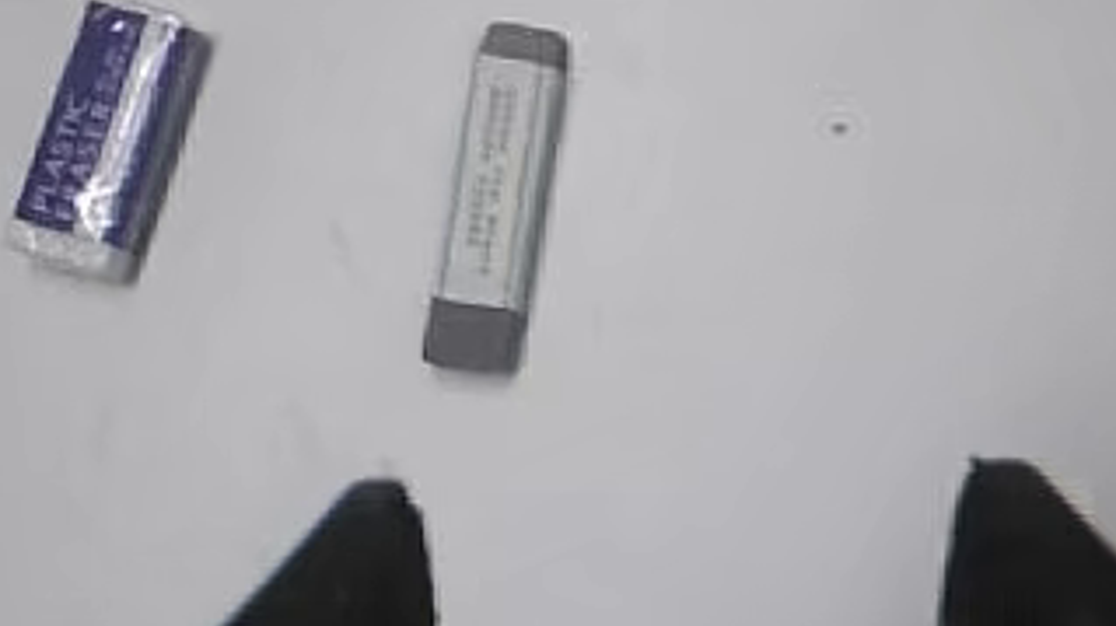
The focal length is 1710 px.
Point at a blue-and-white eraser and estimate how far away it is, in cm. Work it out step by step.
Pixel: (89, 204)
Opposite edges: (65, 271), (157, 10)
Apparent size = sqrt((157 - 65)^2 + (271 - 10)^2) = 277 px
Physical size ≈ 4.8 cm
Distance = focal length * physical size / apparent size = 1710 * 4.8 / 277 = 29.6 cm
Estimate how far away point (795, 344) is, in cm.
30.3
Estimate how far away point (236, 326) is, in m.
0.308
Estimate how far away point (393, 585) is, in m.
0.106
